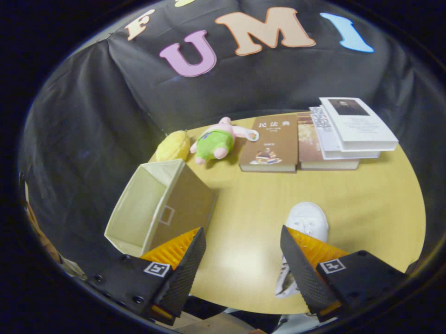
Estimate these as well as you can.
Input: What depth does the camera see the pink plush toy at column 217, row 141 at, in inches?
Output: Estimated at 18.6 in.
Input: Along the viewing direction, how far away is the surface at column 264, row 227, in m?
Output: Around 0.320 m.
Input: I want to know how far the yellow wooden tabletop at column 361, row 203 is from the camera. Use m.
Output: Somewhere near 0.232 m.
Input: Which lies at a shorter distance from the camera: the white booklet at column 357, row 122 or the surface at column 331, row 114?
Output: The white booklet at column 357, row 122 is closest.
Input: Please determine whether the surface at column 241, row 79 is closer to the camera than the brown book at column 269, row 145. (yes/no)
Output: No.
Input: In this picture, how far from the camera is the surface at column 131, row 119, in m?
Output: Roughly 0.842 m.
